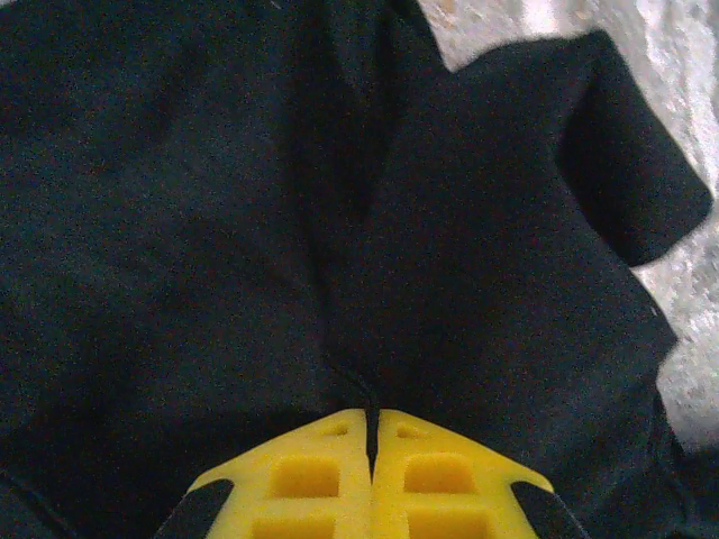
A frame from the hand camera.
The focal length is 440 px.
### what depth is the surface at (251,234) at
12.5 centimetres.

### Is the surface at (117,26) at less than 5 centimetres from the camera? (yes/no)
No.

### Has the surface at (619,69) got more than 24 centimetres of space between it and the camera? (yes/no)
No.

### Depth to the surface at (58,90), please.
11.3 centimetres.

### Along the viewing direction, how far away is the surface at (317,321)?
13.2 centimetres.

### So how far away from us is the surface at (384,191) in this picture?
12.8 centimetres.

